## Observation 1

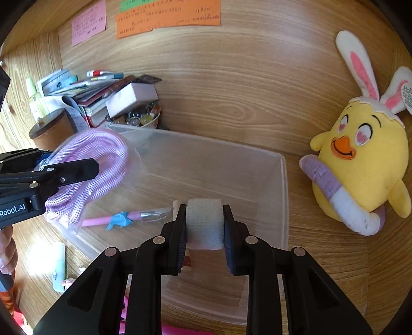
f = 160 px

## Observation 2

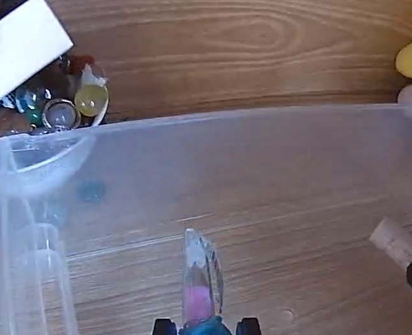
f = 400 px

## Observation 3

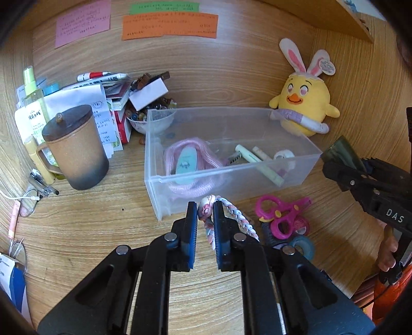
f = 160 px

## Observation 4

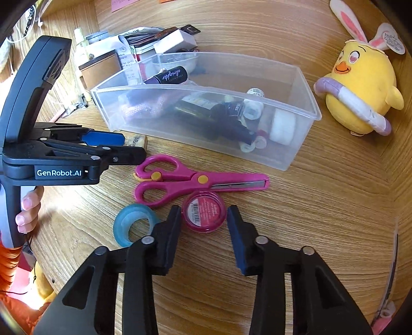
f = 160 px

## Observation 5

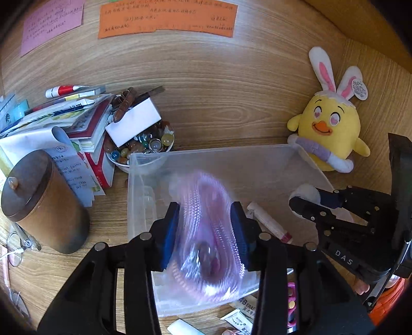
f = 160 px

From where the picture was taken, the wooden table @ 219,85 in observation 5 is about 9.9 inches away.
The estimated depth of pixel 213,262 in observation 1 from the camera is 5.9 inches.
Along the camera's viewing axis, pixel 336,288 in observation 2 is 8.2 inches out.
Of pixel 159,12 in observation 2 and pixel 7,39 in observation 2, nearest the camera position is pixel 7,39 in observation 2.
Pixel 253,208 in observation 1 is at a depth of 7.8 inches.
